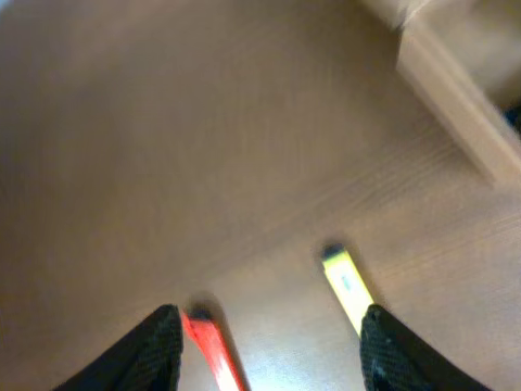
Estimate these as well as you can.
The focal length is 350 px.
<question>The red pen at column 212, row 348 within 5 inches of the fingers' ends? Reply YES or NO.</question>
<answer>NO</answer>
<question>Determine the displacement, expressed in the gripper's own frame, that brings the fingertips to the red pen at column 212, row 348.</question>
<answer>left by 2.6 inches, down by 9.4 inches, forward by 7.7 inches</answer>
